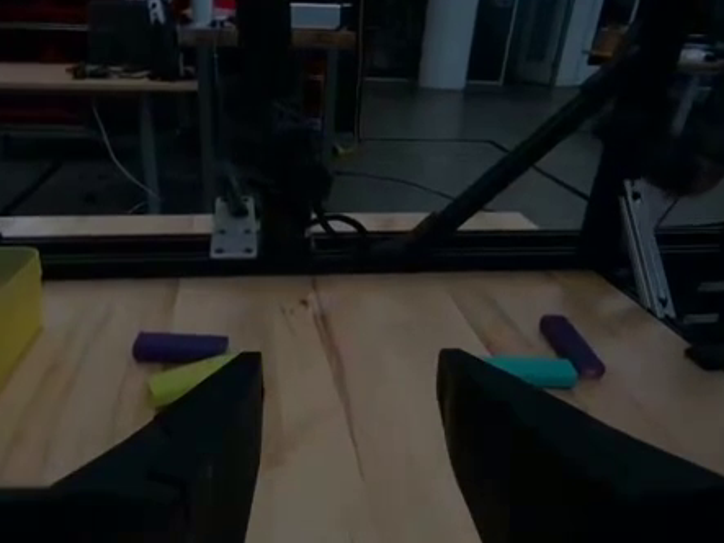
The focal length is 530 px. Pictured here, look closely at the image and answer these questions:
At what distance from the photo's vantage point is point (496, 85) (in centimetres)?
580.6

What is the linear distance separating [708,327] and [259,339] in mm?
576

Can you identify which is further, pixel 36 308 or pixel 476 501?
pixel 36 308

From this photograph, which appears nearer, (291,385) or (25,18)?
(291,385)

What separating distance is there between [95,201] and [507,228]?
105.51 inches

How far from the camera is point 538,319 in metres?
0.544

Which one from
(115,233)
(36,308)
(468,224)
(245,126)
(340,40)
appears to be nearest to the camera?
(36,308)

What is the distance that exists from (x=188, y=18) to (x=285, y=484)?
98.74 inches

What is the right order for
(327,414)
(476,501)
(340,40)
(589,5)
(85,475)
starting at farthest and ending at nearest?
(589,5) → (340,40) → (327,414) → (476,501) → (85,475)

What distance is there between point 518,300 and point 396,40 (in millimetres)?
5268

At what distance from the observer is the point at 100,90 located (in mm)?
2315

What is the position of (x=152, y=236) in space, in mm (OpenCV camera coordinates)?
(-247, -41, 602)

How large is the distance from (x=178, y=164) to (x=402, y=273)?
268.4 cm

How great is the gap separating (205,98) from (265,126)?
2.182 meters

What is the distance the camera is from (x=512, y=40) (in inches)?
218.14

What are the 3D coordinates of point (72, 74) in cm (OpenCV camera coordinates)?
(-142.0, -97.0, 246.6)

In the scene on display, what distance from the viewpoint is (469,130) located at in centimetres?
459.3

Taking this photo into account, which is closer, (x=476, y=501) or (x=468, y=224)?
(x=476, y=501)

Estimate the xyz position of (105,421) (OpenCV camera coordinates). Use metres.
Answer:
(-0.183, 0.107, 0.358)

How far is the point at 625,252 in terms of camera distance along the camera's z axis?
2.076ft

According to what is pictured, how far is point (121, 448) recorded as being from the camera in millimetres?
63

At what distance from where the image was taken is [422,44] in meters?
5.351

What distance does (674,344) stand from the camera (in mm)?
527
